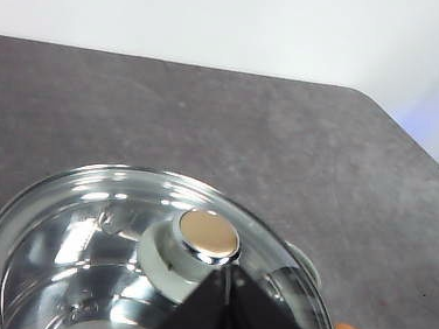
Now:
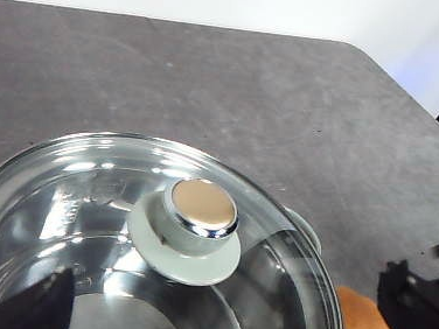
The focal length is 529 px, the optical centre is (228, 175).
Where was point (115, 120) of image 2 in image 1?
[127, 155]
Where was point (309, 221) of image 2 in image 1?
[312, 257]
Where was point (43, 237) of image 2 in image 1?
[57, 262]
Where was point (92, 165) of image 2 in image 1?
[106, 195]
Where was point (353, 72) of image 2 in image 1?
[359, 117]
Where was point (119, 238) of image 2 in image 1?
[128, 267]
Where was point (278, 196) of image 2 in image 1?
[282, 232]
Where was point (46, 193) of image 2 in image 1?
[61, 220]
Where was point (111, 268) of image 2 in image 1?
[118, 295]
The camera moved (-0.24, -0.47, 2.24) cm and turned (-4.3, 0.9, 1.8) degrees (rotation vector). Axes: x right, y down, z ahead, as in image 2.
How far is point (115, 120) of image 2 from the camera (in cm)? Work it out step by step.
Same point in image 1: (127, 155)
Lens distortion: small
Without the rotation = (127, 155) rotated by (4.3, -0.9, -1.8) degrees = (117, 118)
Parallax in x = 117 - 115 = 2 px, too small to triangulate
Depth ~ 63.0 cm
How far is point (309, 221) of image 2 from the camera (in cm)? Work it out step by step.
Same point in image 1: (312, 257)
Lens distortion: small
Without the rotation = (312, 257) rotated by (4.3, -0.9, -1.8) degrees = (305, 214)
Parallax in y = 214 - 221 = -7 px, too small to triangulate
Depth ~ 64.8 cm
